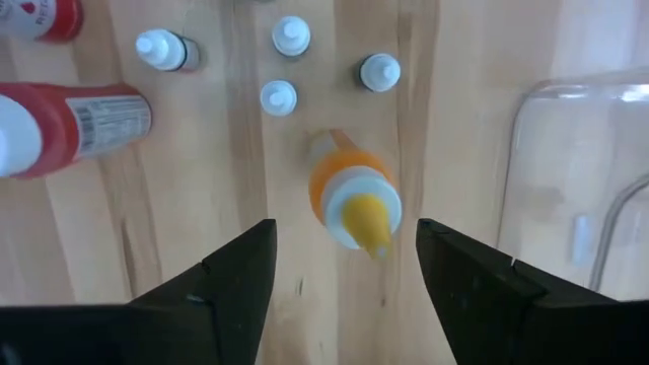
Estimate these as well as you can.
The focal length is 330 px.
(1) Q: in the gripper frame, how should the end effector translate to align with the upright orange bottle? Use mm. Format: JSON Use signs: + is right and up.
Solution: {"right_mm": -1, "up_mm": 12}
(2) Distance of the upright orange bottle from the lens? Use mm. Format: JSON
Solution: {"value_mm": 106}
